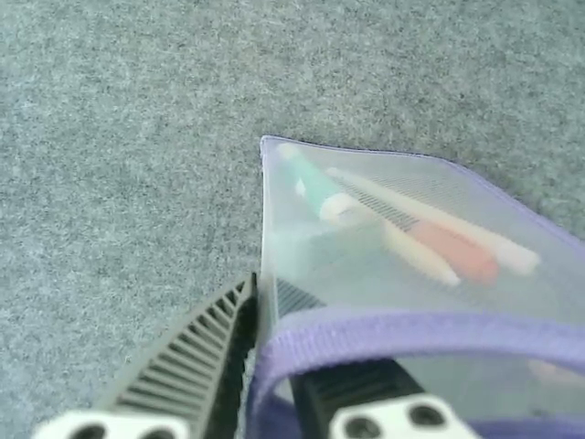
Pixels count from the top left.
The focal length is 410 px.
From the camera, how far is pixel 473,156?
Pixel 473,156 sits about 28.6 centimetres away.

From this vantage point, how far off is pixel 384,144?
That's 28.4 centimetres.

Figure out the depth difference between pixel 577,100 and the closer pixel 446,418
Depth difference is 22.2 centimetres.

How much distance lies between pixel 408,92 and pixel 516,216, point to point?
It comes to 11.0 centimetres.

